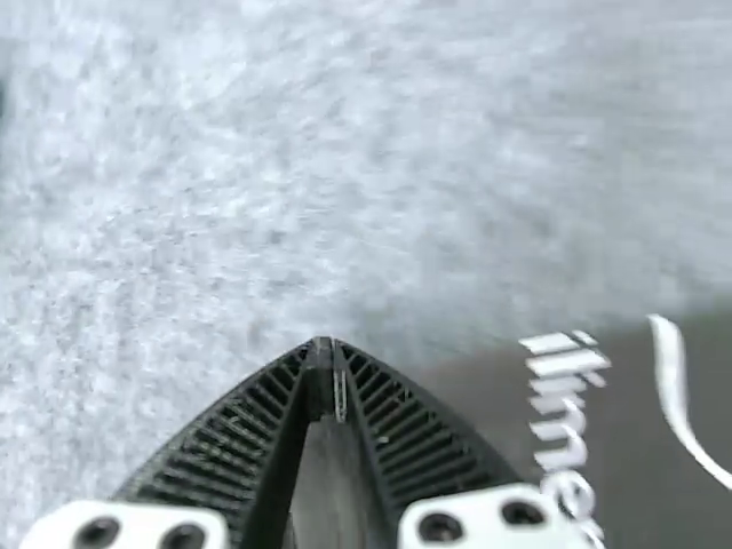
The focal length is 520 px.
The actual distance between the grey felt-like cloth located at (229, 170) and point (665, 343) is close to 12.6 cm.
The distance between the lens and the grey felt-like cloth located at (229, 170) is 14.7 cm.
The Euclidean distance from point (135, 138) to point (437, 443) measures 11.6 cm.
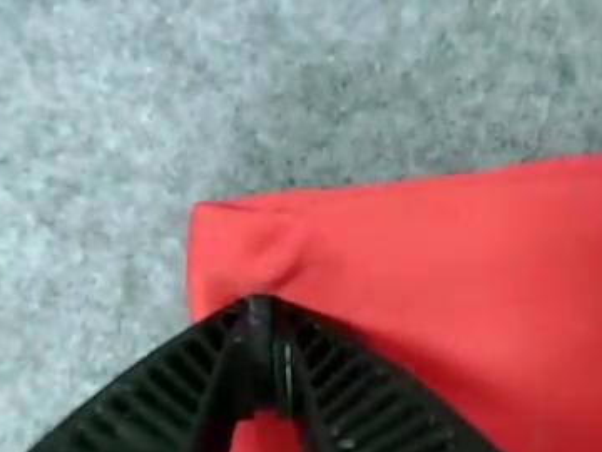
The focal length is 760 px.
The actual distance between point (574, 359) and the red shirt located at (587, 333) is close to 0.5 cm.
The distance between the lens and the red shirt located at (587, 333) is 12.3 cm.
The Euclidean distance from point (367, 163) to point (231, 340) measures 3.3 cm.
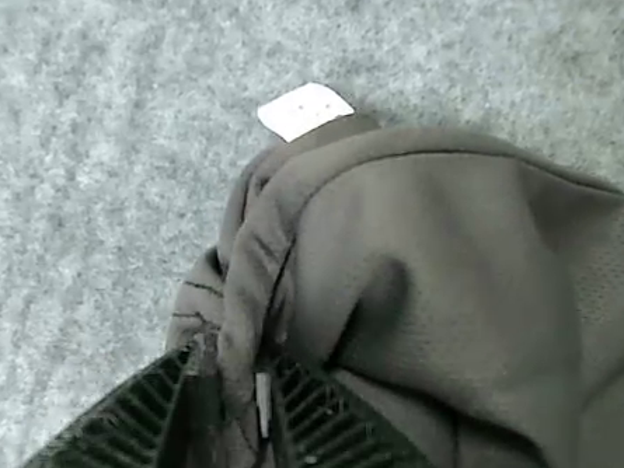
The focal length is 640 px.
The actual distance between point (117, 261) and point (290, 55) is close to 5.9 cm.
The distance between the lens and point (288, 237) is 12.7 cm.
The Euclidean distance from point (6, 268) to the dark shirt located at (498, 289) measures 10.3 cm.
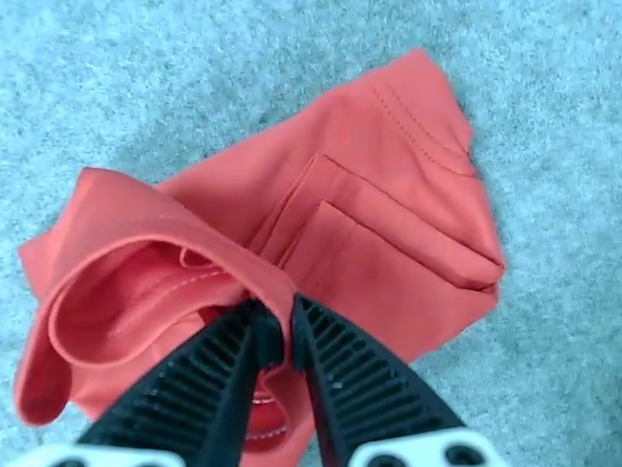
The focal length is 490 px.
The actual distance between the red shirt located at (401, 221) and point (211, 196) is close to 8.1 cm.
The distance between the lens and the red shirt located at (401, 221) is 21.1 cm.
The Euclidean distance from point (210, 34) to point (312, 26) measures 4.7 cm.
